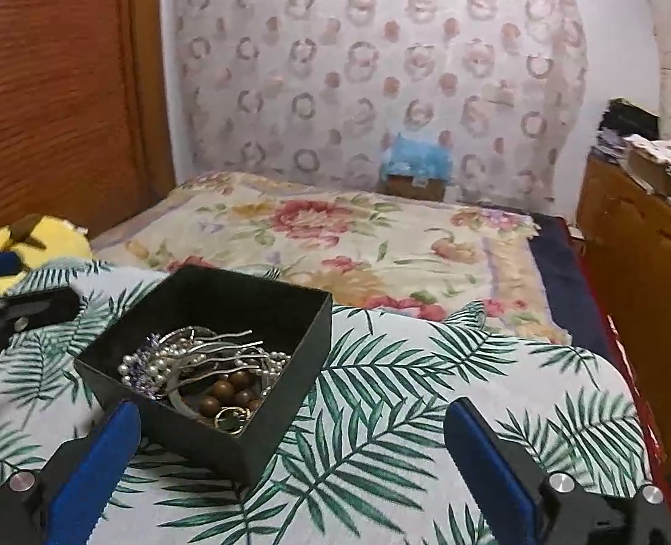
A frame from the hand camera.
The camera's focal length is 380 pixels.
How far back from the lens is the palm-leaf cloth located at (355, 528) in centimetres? 16.8
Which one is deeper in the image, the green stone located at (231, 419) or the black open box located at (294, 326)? black open box
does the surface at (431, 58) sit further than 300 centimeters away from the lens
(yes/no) no
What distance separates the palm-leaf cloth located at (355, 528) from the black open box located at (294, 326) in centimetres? 14.7
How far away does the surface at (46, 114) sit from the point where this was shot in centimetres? 76.3
